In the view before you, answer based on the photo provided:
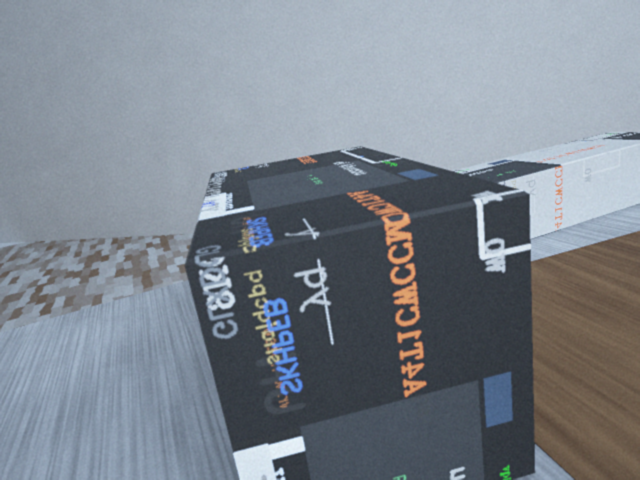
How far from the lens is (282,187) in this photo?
13.6cm

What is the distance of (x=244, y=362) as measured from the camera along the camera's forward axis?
0.291ft

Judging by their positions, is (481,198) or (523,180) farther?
(523,180)

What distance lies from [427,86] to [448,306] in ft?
8.383

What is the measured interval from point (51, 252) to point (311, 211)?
388.1 centimetres

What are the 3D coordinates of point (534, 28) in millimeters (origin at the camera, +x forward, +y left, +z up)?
(2201, -1027, 1013)

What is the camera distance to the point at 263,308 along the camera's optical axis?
8.6 centimetres

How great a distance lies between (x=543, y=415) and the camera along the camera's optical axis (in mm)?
129

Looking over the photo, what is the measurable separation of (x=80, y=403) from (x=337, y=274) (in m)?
0.137

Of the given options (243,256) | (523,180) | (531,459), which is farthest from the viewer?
(523,180)

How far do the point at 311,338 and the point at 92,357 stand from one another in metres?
0.157

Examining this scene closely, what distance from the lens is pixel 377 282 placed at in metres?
0.089

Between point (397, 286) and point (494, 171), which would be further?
point (494, 171)

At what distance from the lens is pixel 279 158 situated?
2.878m

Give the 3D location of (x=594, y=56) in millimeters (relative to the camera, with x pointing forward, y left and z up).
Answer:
(2158, -1289, 862)

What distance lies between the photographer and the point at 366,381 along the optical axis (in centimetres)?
9.5

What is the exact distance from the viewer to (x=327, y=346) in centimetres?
9.1
